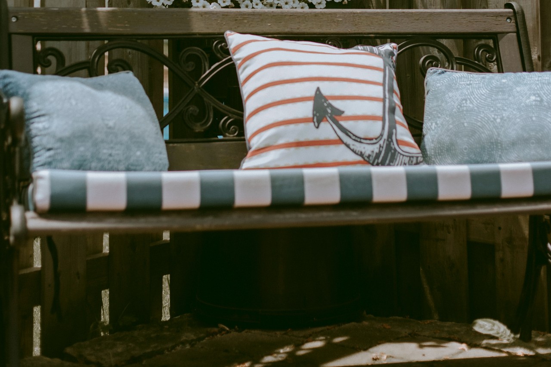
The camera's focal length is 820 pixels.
The object referred to as the bench wooden slat at pixel [256, 23] is roughly 1.25 metres long.
In real life, the black planter pot is about 0.39 metres long.
Based on the photo, the length of the orange striped pillow at pixel [320, 105] is estimated at 0.42 metres.
In camera coordinates, the black planter pot has a depth of 2.03 metres.
